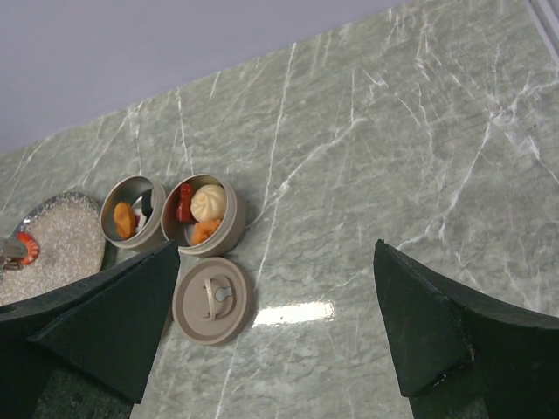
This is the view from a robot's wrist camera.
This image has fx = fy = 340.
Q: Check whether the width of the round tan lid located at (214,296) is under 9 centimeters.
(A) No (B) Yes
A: A
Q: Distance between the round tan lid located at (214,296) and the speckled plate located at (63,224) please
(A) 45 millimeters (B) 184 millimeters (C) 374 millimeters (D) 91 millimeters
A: C
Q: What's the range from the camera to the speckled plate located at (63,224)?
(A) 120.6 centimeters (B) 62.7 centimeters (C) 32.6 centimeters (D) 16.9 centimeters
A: B
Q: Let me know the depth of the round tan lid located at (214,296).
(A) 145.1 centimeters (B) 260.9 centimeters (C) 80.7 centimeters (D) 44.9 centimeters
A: D
